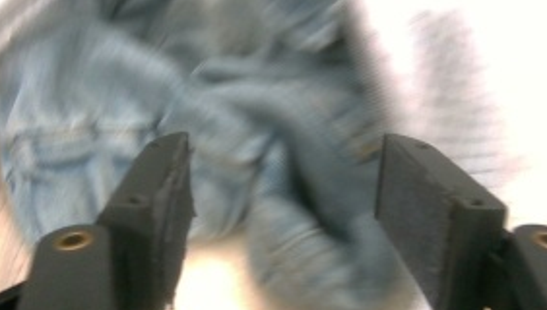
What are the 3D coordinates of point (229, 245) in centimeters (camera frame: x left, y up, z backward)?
(2.1, -4.2, -19.7)

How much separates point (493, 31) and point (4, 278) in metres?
0.300

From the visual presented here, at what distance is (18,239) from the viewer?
0.643ft

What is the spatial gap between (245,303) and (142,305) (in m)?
0.124

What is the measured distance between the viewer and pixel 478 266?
0.245 ft

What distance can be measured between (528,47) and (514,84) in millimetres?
32

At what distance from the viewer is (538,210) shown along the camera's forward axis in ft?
0.693

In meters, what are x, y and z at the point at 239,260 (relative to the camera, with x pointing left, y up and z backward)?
(0.016, -0.048, -0.195)

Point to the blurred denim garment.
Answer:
(206,97)

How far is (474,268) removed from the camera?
0.246ft

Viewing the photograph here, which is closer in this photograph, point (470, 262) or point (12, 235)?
point (470, 262)

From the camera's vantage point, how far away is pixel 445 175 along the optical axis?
82 mm

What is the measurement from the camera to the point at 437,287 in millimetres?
78

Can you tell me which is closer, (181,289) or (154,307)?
(154,307)

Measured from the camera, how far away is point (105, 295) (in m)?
0.055

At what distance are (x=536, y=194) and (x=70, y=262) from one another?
221 mm

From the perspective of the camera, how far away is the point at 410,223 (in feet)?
0.291

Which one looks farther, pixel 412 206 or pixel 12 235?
pixel 12 235
